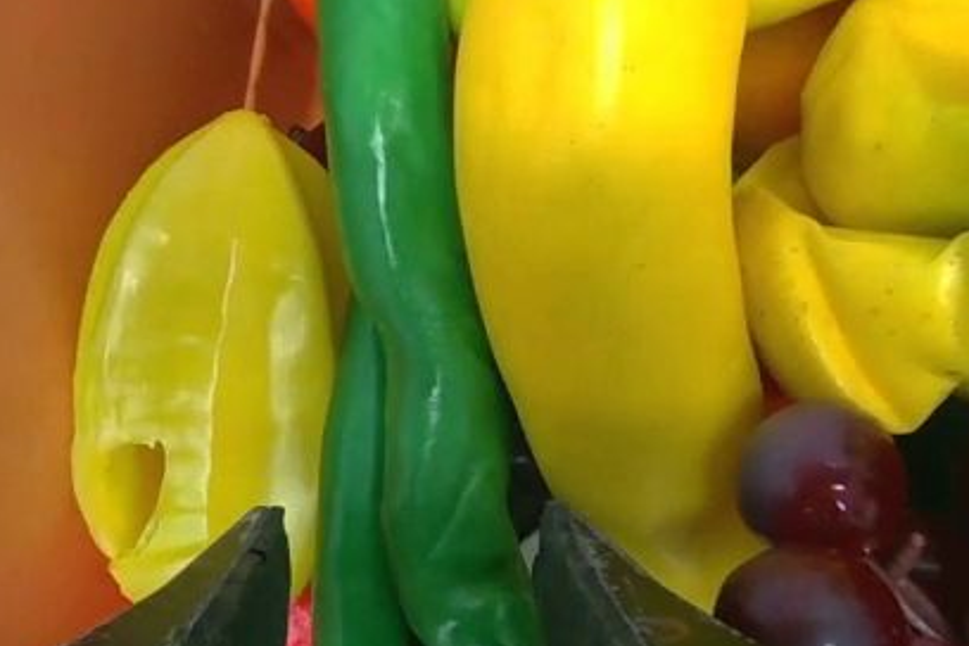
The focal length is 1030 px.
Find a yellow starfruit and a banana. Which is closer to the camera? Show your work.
Yellow starfruit: pixel (205, 338), depth: about 16.6 cm
Banana: pixel (599, 136), depth: about 11.6 cm
Compare the depths: 11.6 < 16.6
Closer to the camera: banana
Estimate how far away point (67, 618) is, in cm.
20.7
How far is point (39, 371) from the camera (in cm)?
18.5
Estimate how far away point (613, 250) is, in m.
0.120
